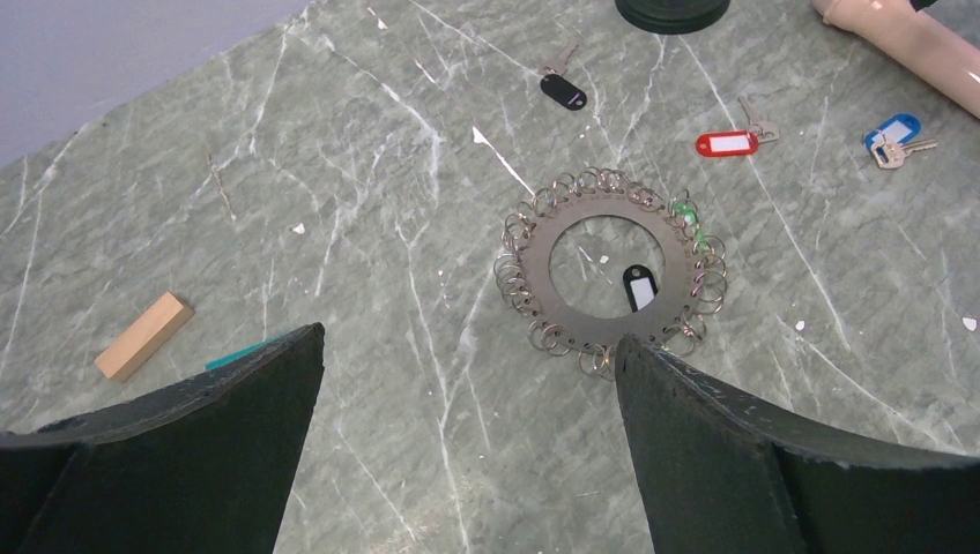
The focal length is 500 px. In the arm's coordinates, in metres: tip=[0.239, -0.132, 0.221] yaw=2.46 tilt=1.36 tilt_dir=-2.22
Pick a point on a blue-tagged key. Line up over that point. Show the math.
Blue-tagged key: pixel (899, 129)
Spot straight below the gripper: (516, 446)
Offset right in the image ≈ 0.311 m
Offset up in the image ≈ 0.240 m
Image right, in the arm's axes = (cos(yaw), sin(yaw)) = (cos(2.46), sin(2.46)) = (-0.777, 0.630)
Image up, in the arm's axes = (-sin(yaw), cos(yaw)) = (-0.630, -0.777)
Move = offset right * image right + offset up * image up = 0.311 * (-0.777, 0.630) + 0.240 * (-0.630, -0.777) = (-0.393, 0.009) m
Target = tip + move = (0.239, -0.132) + (-0.393, 0.009) = (-0.154, -0.123) m
Length of the move = sqrt((-0.393)^2 + 0.009^2) = 0.393 m
Lined up already (within 0.02 m)? 0.393 >= 0.02, so no
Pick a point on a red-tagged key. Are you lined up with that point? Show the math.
Red-tagged key: pixel (733, 143)
Spot straight below the gripper: (516, 446)
Offset right in the image ≈ 0.183 m
Offset up in the image ≈ 0.237 m
Image right, in the arm's axes = (cos(yaw), sin(yaw)) = (cos(2.46), sin(2.46)) = (-0.777, 0.630)
Image up, in the arm's axes = (-sin(yaw), cos(yaw)) = (-0.630, -0.777)
Move = offset right * image right + offset up * image up = 0.183 * (-0.777, 0.630) + 0.237 * (-0.630, -0.777) = (-0.292, -0.069) m
Target = tip + move = (0.239, -0.132) + (-0.292, -0.069) = (-0.053, -0.201) m
Length of the move = sqrt((-0.292)^2 + (-0.069)^2) = 0.300 m
Lined up (within 0.02 m)? 0.300 >= 0.02, so no
